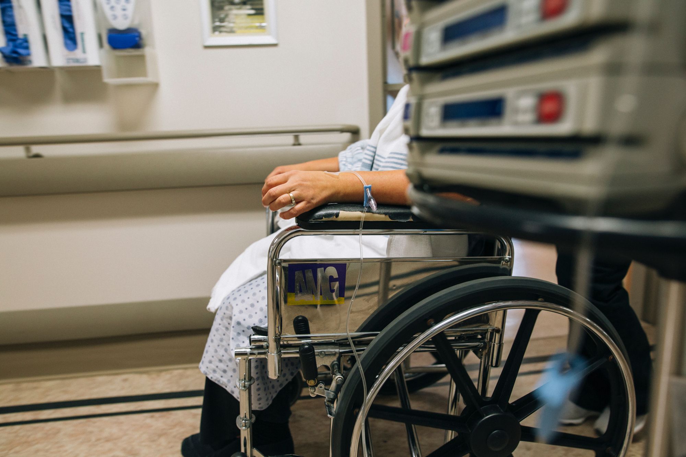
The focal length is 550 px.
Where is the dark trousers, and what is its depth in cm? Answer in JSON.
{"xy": [621, 322], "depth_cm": 150.9}
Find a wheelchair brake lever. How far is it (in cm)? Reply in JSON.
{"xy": [330, 390], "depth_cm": 107.5}
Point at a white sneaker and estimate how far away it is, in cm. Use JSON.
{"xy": [606, 420], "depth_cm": 153.7}
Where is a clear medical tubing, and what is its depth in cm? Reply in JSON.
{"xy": [373, 206], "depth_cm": 104.4}
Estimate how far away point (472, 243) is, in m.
1.252
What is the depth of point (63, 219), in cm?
197.1
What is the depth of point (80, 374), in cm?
202.8
